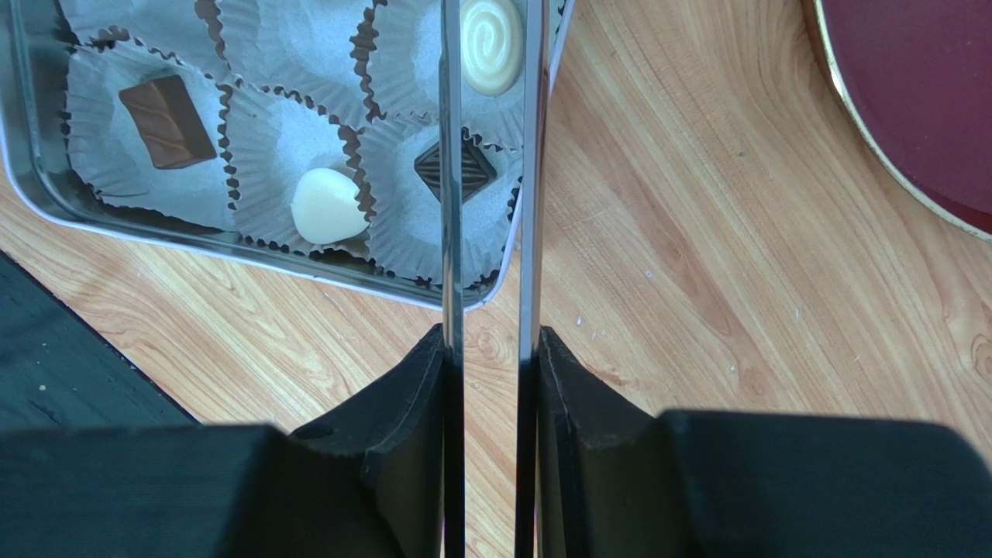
Input: To push the tin located at [25, 163] off the farther of the photo's left and right edges, which side of it do I poke, right or left?
Output: Left
Input: Suppose the tin located at [25, 163] gets flicked horizontally so it crosses the whole picture before leaving. Does it go left or right?
Output: Right
